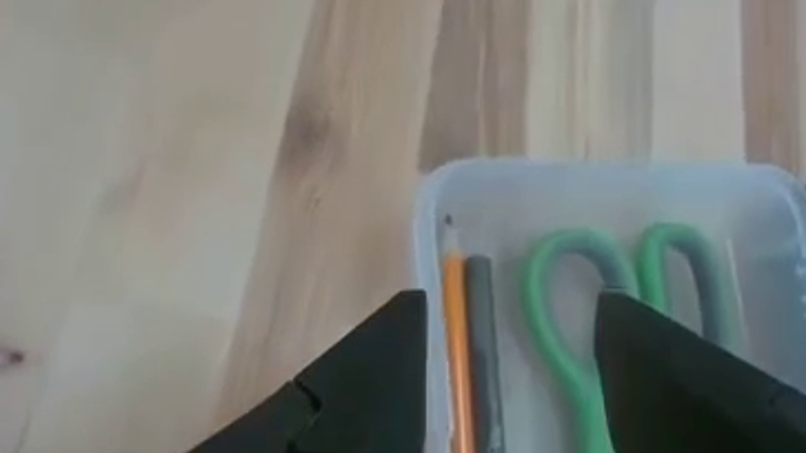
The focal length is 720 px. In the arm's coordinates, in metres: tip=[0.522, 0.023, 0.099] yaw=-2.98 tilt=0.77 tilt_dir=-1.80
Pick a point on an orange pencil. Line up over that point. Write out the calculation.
Orange pencil: at (456, 391)
Going straight down, the gripper lands at: (351, 383)
Offset right in the picture ≈ 0.029 m
Offset up in the picture ≈ -0.002 m
Picture right, in the arm's axes = (cos(yaw), sin(yaw)) = (cos(-2.98), sin(-2.98)) = (-0.987, -0.161)
Picture up, in the arm's axes = (-sin(yaw), cos(yaw)) = (0.161, -0.987)
Move = offset right × picture right + offset up × picture up = 0.029 × (-0.987, -0.161) + (-0.002) × (0.161, -0.987) = (-0.029, -0.003) m
Target = tip + move = (0.522, 0.023) + (-0.029, -0.003) = (0.493, 0.020) m
Distance to move = √((-0.029)² + (-0.003)²) = 0.029 m
Lined up before moving (within 0.02 m)? 0.029 ≥ 0.02, so no
